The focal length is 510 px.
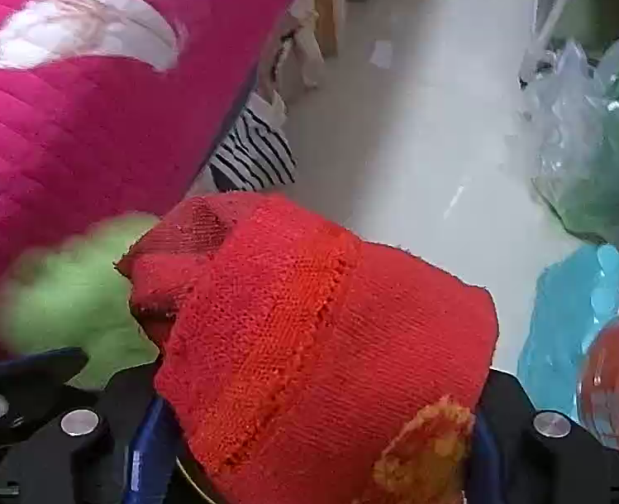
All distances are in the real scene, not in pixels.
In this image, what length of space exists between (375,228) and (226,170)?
25.9 cm

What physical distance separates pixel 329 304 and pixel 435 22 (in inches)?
34.55

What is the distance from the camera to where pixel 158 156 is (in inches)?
14.95

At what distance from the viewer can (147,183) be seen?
376 mm

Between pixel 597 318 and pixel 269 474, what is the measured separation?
1.727 feet

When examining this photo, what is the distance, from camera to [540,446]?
73 millimetres

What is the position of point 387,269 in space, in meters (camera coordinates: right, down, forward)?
(0.014, 0.003, 0.090)

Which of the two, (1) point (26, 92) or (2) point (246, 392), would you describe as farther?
(1) point (26, 92)

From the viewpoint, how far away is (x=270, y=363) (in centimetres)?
7.9

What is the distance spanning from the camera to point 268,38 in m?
0.512

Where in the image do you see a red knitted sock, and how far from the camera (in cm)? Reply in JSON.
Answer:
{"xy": [317, 371], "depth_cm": 7.8}

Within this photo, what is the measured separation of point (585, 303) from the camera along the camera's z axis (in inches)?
20.27

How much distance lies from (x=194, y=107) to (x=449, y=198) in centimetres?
43.8

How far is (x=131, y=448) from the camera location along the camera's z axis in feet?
0.254

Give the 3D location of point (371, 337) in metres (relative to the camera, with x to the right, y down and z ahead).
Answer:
(0.010, 0.014, 0.083)

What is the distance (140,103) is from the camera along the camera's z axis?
1.072 feet

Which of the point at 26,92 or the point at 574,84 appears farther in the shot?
the point at 574,84

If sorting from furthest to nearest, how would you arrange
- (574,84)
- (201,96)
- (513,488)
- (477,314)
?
1. (574,84)
2. (201,96)
3. (477,314)
4. (513,488)
